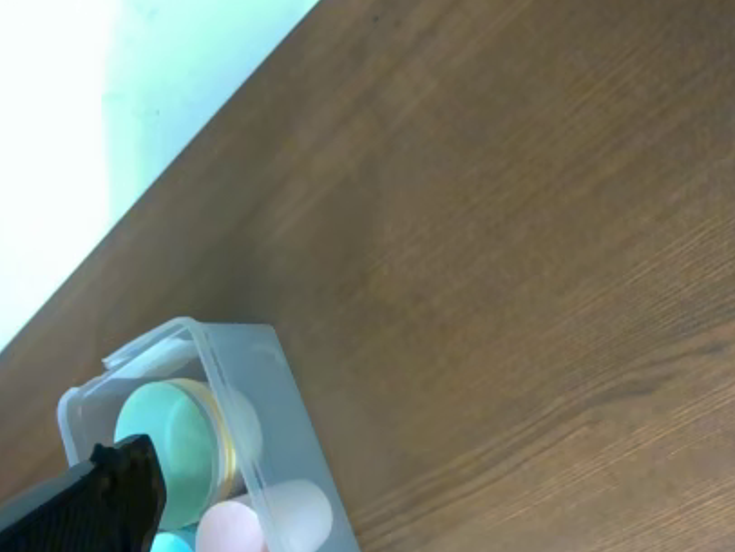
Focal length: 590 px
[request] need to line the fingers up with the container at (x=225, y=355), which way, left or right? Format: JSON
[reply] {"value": "left"}
